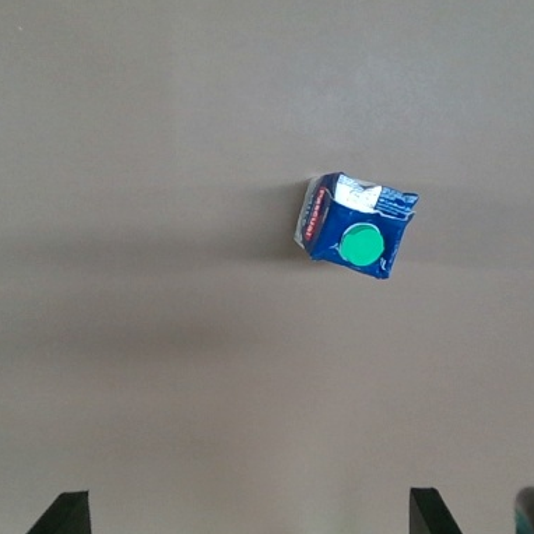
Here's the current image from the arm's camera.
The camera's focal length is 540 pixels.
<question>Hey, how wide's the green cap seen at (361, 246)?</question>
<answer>To grasp the green cap seen at (361, 246), the gripper must open about 34 millimetres.</answer>
